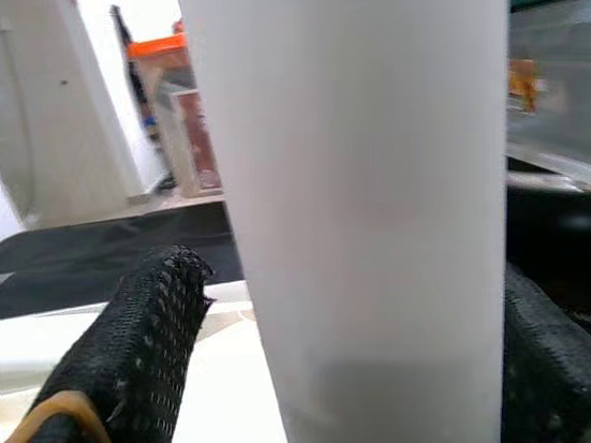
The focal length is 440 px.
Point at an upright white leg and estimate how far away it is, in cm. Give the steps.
Position in the image: (362, 233)
Edges: (238, 246), (504, 246)
Apparent size = 504 - 238 = 266 px
Actual size ~ 3.6 cm
Distance from the camera = focal length * actual size / apparent size = 440 * 3.6 / 266 = 6.0 cm
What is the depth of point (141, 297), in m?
0.071
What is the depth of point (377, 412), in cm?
6.1
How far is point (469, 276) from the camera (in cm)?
5.6
